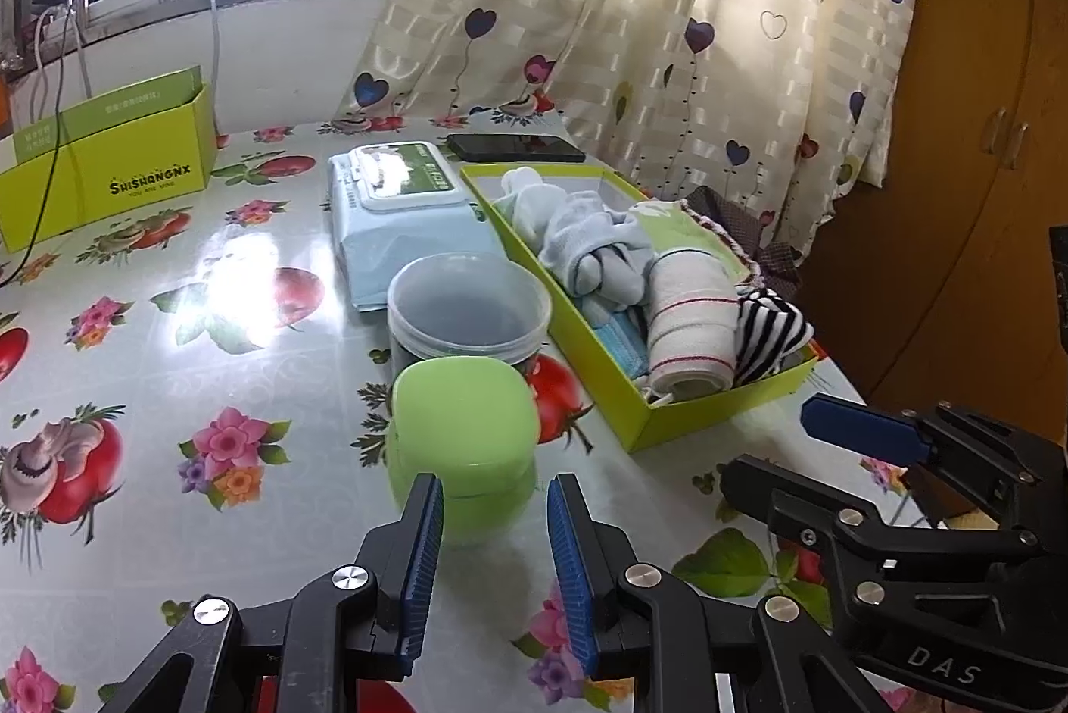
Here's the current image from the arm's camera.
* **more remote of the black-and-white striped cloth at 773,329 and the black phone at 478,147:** black phone
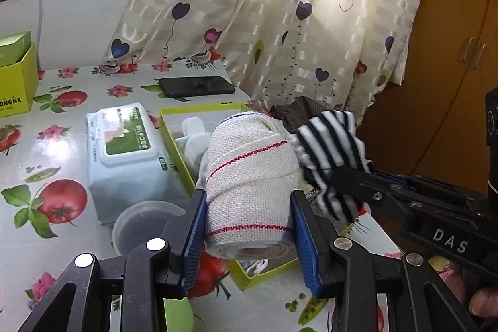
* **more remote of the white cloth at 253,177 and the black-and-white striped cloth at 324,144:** black-and-white striped cloth
